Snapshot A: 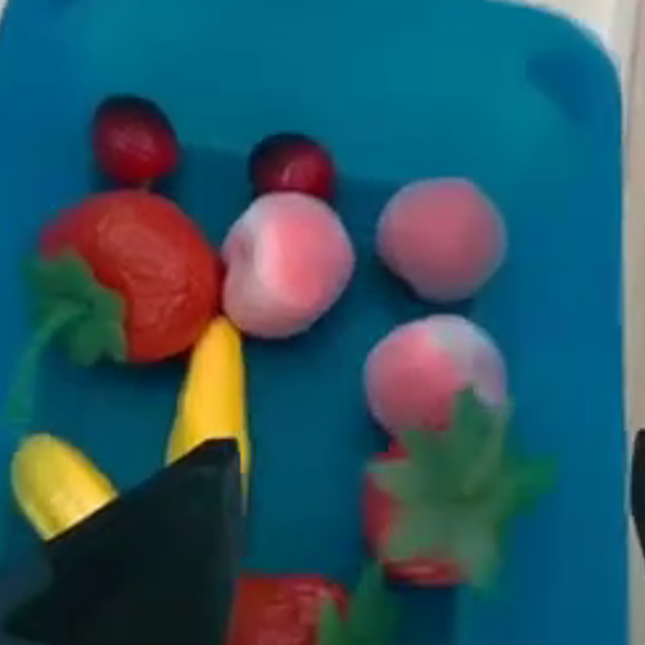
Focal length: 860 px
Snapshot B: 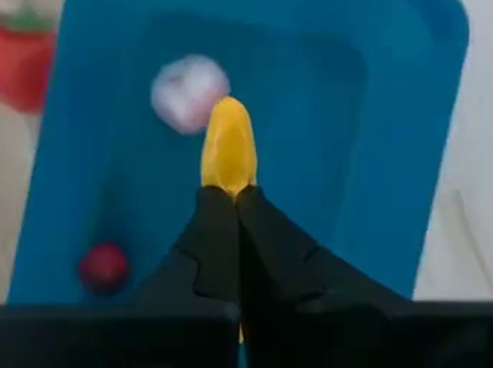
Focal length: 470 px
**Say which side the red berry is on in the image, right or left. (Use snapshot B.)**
left

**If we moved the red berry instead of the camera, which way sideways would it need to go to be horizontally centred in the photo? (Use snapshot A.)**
right

